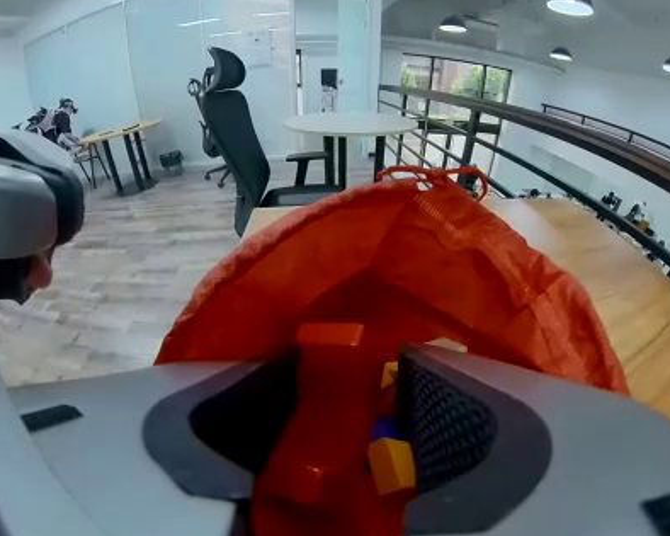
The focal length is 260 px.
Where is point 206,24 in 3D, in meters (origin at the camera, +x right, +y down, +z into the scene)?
(-1.628, -2.870, 2.081)

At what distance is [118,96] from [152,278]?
3.164 metres

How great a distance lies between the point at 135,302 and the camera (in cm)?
136.9

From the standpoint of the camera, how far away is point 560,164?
5.418 meters

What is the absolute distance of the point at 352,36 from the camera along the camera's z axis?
2653mm

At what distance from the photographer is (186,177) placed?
9.483 feet

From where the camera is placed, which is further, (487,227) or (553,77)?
(553,77)

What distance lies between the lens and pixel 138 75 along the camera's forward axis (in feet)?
7.691

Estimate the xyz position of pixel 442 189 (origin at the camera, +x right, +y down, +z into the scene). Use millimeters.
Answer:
(60, -42, 131)

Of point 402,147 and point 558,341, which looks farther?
point 402,147

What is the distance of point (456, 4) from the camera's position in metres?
3.354

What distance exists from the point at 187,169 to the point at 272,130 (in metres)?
1.330

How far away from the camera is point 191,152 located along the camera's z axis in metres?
3.127

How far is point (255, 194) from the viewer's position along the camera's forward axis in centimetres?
110.0

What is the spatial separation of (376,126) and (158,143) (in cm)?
327.6

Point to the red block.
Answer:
[317, 450]

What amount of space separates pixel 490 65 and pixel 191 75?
6.930 meters

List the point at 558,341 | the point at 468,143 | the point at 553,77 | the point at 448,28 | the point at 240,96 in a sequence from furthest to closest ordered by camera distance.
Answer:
the point at 553,77
the point at 448,28
the point at 468,143
the point at 240,96
the point at 558,341
